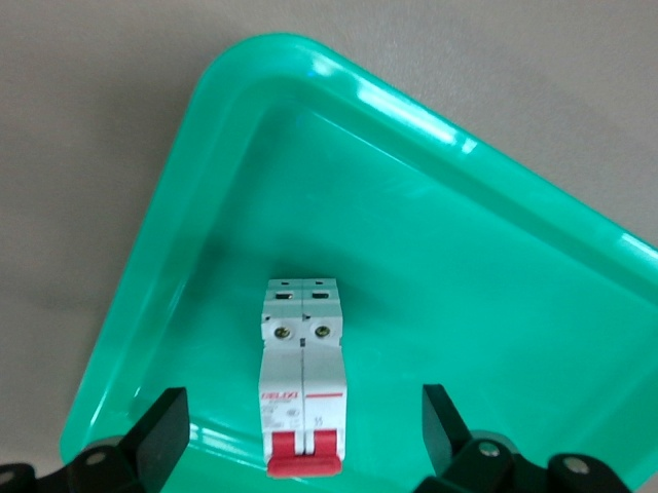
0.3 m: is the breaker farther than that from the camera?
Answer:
no
